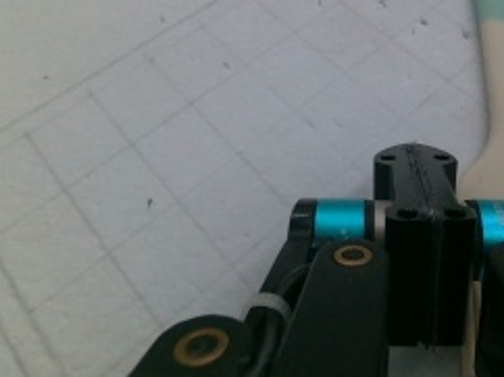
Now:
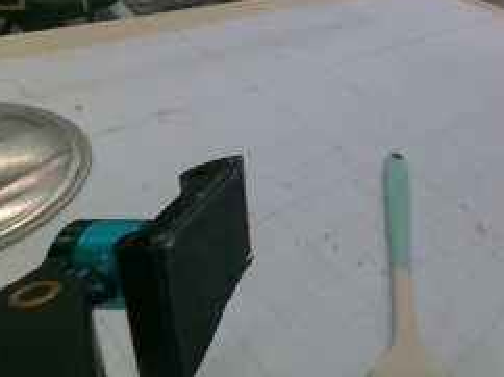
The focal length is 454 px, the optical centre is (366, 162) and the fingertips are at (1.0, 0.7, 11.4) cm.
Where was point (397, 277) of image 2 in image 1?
[490, 36]
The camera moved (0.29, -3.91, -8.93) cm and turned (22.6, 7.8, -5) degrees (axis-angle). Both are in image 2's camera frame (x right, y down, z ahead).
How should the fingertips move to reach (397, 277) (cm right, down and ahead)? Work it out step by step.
Same point in image 1: (490, 36)
Lens distortion: small
Corrected for the turn = (490, 36) rotated by (-22.6, -7.8, 5) degrees = (425, 227)
Parallax in y = 227 − 277 = -50 px
Pixels from centre = 227 − 162 = 65 px
Depth = (focal length × move down − pixels from centre × move ahead) ÷ parallax = (454 × (-3.91) − 65 × (-8.93)) ÷ (-50) = (-1775.14 − (-580.45)) ÷ (-50) = -1194.69 ÷ (-50) = 23.9 cm
Right of the camera = (x − centre x) × depth ÷ focal length = (397 − 366) × 23.9 ÷ 454 = 1.6 cm
Down from the camera = (y − centre y) × depth ÷ focal length = (277 − 162) × 23.9 ÷ 454 = 6.1 cm
From the fingertips = (right, down, depth) − fingertips = (1.6, 6.1, 23.9) − (1.0, 0.7, 11.4) = (0.6, 5.4, 12.5) cm
Would closing now pinch that exact spot? no
